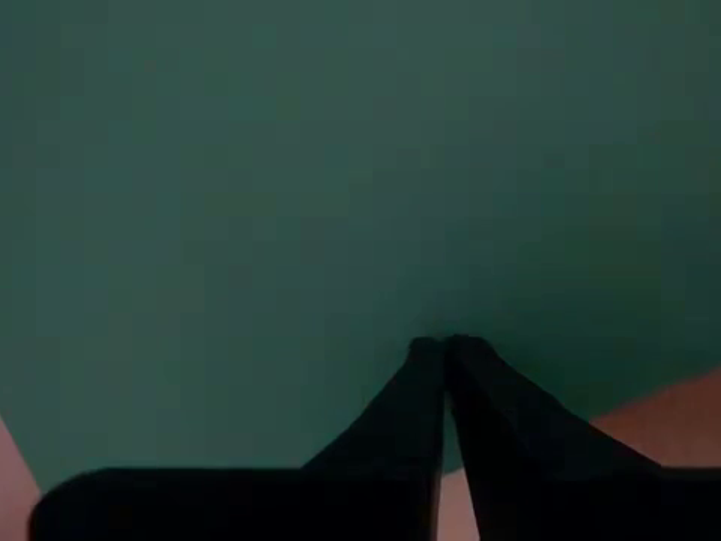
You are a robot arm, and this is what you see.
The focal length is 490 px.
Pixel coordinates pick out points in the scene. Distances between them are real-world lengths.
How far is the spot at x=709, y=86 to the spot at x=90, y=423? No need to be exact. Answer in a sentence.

The real-world distance between the spot at x=709, y=86 and the spot at x=90, y=423 is approximately 7 in.

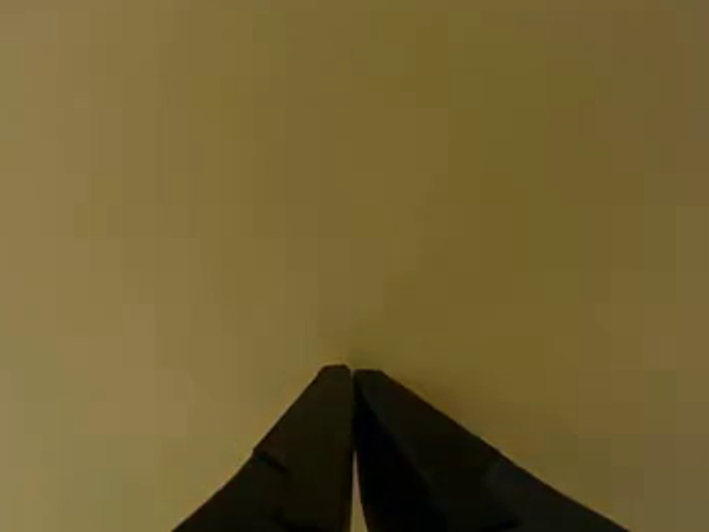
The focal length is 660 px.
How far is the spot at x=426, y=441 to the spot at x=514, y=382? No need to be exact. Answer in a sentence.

The real-world distance between the spot at x=426, y=441 and the spot at x=514, y=382 is approximately 1 in.

